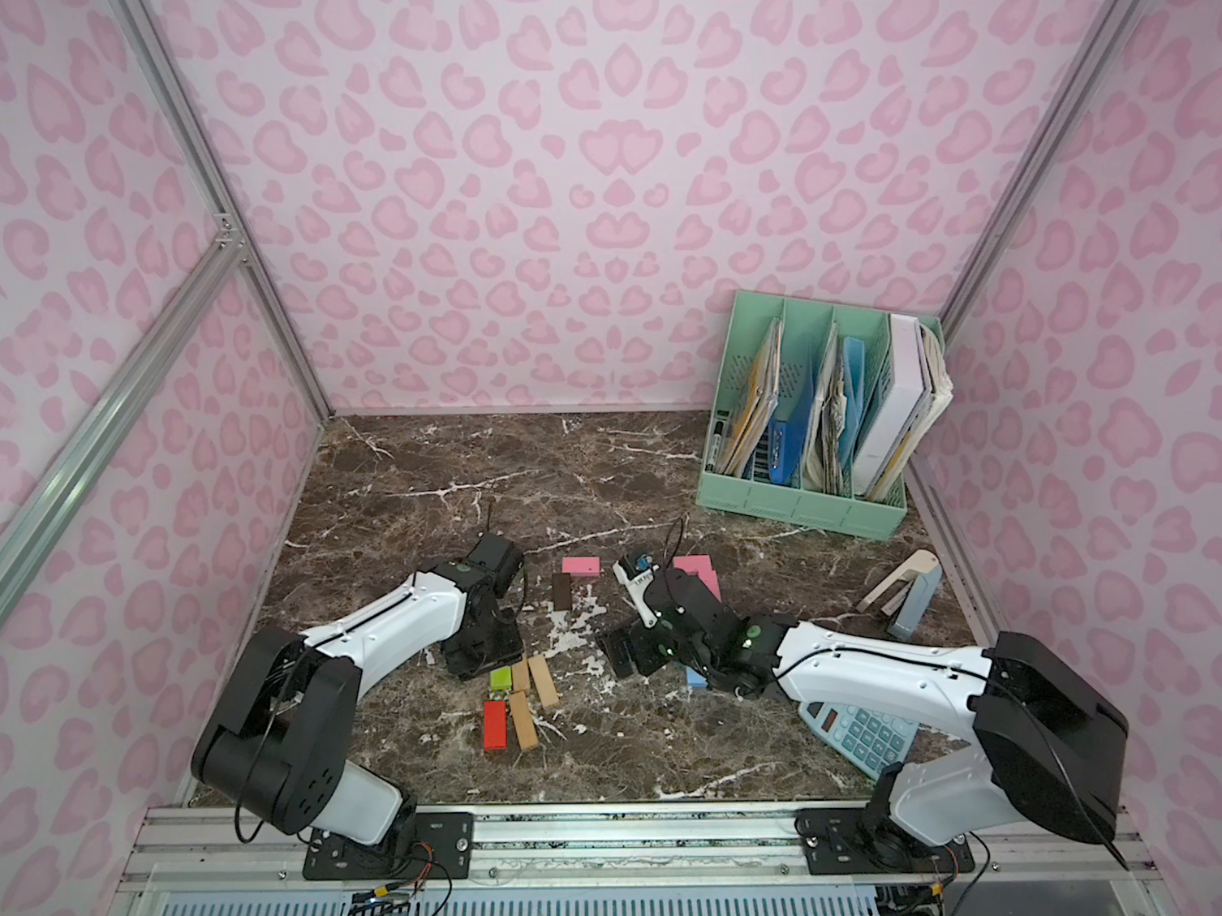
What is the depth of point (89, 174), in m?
0.701
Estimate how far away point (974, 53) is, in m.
0.799
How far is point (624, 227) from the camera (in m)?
0.990
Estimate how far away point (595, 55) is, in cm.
80.9
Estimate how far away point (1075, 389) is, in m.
0.857
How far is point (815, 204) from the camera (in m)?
0.956
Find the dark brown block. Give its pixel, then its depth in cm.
(562, 582), 97.4 cm
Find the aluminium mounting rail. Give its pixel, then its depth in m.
(522, 846), 0.765 m
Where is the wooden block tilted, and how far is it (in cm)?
(545, 685), 87.2 cm
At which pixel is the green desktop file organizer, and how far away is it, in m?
(815, 410), 0.933 m
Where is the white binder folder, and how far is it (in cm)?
(905, 394), 89.8 cm
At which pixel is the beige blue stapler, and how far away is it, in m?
(920, 571), 0.956 m
